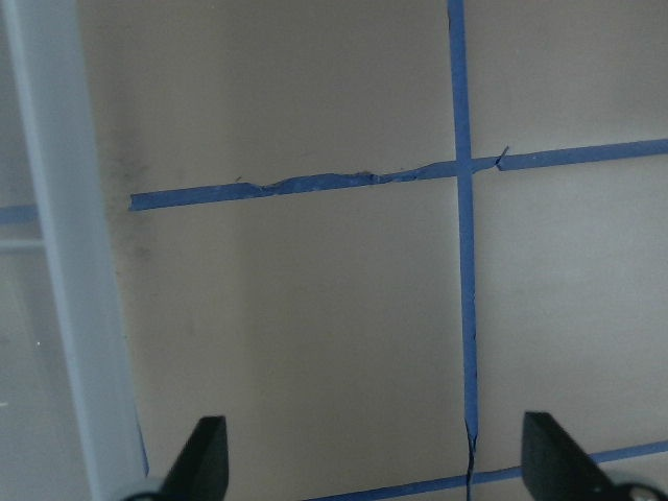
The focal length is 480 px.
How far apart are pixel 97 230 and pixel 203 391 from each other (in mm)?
128

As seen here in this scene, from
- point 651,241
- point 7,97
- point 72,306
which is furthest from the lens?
point 651,241

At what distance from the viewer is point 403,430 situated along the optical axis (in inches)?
13.96

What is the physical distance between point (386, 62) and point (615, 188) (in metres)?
0.178

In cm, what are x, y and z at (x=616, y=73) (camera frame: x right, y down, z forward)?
(17.7, -11.2, 30.9)

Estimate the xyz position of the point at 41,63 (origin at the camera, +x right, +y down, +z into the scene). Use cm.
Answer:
(-17.0, -10.5, 27.3)

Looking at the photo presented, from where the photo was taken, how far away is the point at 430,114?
0.303 metres

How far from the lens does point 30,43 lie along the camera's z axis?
27.0 cm

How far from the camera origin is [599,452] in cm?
37.8

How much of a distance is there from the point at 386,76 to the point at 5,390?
31.9cm

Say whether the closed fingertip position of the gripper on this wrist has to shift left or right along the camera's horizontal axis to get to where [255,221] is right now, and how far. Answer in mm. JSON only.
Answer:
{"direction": "left", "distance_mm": 65}

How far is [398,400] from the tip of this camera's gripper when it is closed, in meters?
0.198

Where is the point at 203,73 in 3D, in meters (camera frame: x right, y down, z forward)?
(-0.081, -0.102, 0.283)

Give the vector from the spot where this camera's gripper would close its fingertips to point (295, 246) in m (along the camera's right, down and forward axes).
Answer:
(-0.040, -0.060, 0.154)

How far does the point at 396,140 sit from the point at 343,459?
0.761ft

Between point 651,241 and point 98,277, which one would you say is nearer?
point 98,277

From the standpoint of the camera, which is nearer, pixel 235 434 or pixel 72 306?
pixel 72 306

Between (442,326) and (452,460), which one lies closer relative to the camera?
(442,326)

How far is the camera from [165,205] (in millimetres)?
299

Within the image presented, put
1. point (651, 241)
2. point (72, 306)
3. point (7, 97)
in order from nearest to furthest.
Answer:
point (7, 97)
point (72, 306)
point (651, 241)

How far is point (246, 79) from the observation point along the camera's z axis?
0.287 meters

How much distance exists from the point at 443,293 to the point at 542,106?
13.7 cm

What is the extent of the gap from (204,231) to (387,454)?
0.691ft

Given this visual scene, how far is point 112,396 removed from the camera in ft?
1.064

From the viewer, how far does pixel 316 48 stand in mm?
287

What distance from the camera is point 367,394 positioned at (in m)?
0.344

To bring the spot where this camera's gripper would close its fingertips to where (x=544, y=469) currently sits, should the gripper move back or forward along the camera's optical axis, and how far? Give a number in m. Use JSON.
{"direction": "back", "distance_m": 0.030}
